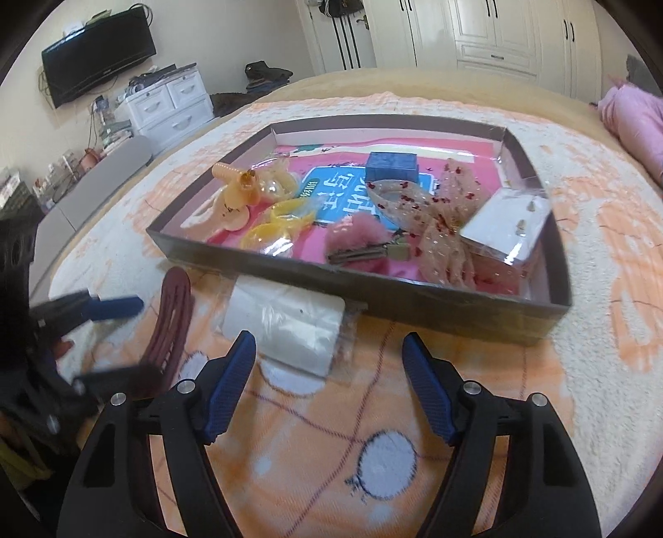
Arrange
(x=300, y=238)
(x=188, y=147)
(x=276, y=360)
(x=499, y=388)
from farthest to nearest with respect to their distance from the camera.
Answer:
(x=188, y=147) → (x=300, y=238) → (x=276, y=360) → (x=499, y=388)

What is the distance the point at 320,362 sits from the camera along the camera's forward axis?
116mm

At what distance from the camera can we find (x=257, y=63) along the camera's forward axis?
1722 millimetres

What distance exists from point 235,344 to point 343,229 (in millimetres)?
79

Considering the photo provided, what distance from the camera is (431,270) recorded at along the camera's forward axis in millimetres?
113

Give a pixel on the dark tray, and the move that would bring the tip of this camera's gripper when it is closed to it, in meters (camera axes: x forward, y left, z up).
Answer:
(414,298), offset (-0.024, -0.036, 0.025)

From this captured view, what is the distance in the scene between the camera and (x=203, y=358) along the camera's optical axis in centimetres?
13.2

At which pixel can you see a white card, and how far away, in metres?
(285,327), 0.125 metres

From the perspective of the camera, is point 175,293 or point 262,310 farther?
point 175,293

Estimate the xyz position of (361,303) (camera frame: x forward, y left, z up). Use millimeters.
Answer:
(122, -16, -15)

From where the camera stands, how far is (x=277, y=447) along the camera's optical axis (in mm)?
94

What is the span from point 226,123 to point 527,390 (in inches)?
30.48

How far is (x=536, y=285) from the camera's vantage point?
0.108m

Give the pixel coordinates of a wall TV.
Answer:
(99, 54)

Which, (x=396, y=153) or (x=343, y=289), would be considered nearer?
(x=343, y=289)

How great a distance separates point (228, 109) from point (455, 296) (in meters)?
1.825

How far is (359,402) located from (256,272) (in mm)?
89

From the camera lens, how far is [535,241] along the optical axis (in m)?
0.096

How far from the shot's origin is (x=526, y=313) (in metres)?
0.083

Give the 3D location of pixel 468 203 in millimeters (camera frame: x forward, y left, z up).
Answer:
(131, -82, 40)
